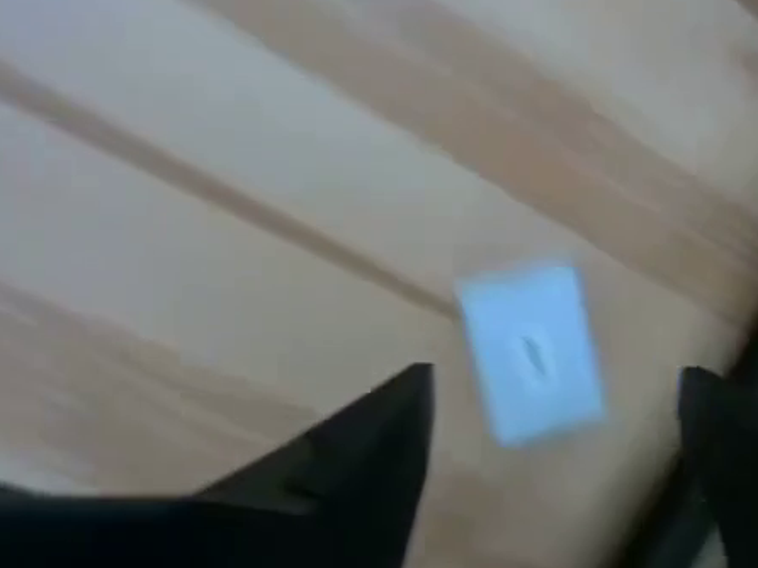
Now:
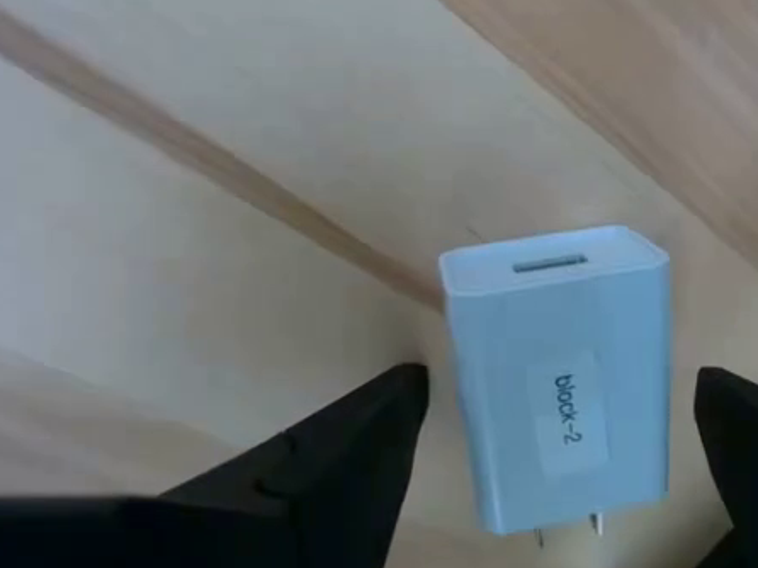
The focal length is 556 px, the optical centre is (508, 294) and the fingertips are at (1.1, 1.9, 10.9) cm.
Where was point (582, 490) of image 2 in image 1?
[558, 411]
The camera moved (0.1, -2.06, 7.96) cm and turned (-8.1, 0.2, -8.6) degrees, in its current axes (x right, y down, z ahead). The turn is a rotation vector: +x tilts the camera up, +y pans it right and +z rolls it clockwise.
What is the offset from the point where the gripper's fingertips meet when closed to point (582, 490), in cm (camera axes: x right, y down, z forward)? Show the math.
Same point in image 1: (558, 411)
Lens distortion: small
Corrected for the turn = (558, 411) rotated by (8.1, -0.2, 8.6) degrees = (543, 337)
Disparity in y = 337 − 490 = -153 px
Pixels from centre = 337 − 294 = 43 px
Depth = (focal length × move down − pixels from centre × move ahead) / disparity = (556 × (-2.06) − 43 × 7.96) / (-153) = (-1145.36 − 342.28) / (-153) = -1487.64 / (-153) = 9.7 cm
Right of the camera = (x − centre x) × depth / focal length = (582 − 508) × 9.7 / 556 = 1.3 cm
Down from the camera = (y − centre y) × depth / focal length = (490 − 294) × 9.7 / 556 = 3.4 cm
From the fingertips = (right, down, depth) − fingertips = (1.3, 3.4, 9.7) − (1.1, 1.9, 10.9) = (0.2, 1.5, -1.2) cm
Between the fingers? maybe
